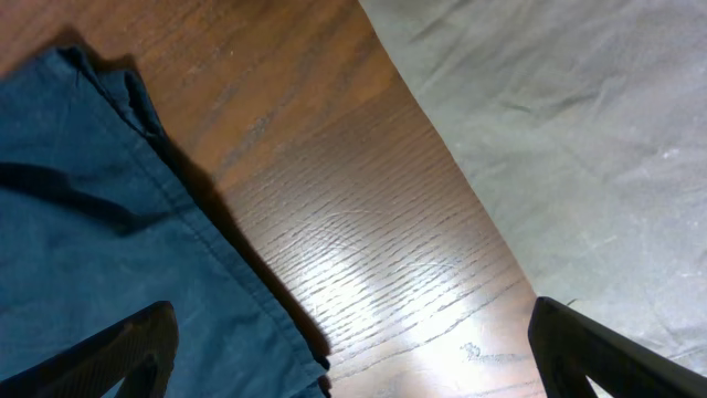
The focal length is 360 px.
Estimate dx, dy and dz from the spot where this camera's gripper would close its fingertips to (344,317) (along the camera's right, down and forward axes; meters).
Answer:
(-0.004, 0.048, 0.151)

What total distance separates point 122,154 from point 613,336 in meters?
0.24

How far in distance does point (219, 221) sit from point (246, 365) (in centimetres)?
11.3

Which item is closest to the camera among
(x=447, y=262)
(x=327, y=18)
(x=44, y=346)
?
(x=327, y=18)

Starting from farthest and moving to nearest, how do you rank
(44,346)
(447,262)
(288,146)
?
(44,346)
(447,262)
(288,146)

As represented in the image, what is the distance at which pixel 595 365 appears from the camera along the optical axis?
7.0cm

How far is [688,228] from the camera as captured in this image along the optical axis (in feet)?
0.71

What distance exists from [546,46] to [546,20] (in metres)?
0.01

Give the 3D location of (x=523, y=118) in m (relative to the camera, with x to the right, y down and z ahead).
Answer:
(0.096, -0.044, 0.199)

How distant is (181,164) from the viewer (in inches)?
8.42

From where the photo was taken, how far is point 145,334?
0.08 m

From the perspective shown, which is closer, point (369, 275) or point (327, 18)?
point (327, 18)

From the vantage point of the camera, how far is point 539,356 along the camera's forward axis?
0.09m

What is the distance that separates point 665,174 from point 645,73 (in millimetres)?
61

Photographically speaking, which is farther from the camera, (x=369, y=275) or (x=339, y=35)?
(x=369, y=275)

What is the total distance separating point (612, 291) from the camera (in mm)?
232

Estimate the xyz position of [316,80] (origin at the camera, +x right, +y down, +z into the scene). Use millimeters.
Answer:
(-19, -64, 196)

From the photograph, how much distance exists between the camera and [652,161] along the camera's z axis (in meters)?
0.20

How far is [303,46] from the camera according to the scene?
19.1cm

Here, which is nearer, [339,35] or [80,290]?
[339,35]

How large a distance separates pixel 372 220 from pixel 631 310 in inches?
7.27

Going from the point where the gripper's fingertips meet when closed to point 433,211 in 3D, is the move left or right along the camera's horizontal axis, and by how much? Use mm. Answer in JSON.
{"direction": "right", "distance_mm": 51}

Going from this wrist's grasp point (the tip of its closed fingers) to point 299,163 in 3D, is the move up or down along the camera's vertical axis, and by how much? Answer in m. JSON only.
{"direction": "up", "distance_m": 0.055}

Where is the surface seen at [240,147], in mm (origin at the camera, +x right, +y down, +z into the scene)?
(-64, -29, 210)

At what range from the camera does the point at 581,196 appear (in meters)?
0.21

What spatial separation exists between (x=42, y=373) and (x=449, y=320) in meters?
0.22

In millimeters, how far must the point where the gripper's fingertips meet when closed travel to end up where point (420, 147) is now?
135
